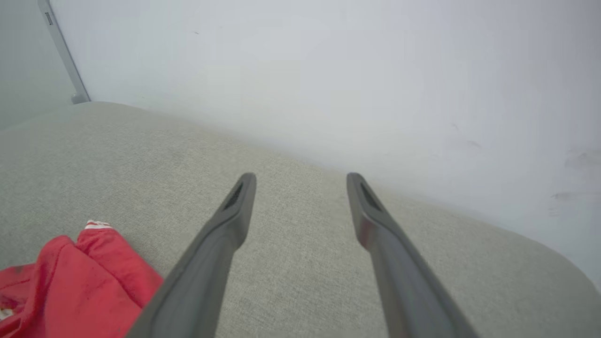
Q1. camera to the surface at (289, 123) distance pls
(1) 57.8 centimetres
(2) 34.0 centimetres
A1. (1) 57.8 centimetres

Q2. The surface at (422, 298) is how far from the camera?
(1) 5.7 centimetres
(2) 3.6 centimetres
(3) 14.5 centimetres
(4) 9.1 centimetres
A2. (1) 5.7 centimetres

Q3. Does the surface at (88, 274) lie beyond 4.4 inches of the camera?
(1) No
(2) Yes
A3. (2) Yes

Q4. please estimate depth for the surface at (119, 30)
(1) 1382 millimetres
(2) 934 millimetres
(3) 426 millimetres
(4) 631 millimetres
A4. (4) 631 millimetres

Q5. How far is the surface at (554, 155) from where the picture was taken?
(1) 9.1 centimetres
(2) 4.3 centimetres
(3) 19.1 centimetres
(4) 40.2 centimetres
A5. (4) 40.2 centimetres

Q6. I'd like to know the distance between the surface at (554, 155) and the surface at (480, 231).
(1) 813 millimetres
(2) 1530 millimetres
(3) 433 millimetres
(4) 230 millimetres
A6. (4) 230 millimetres

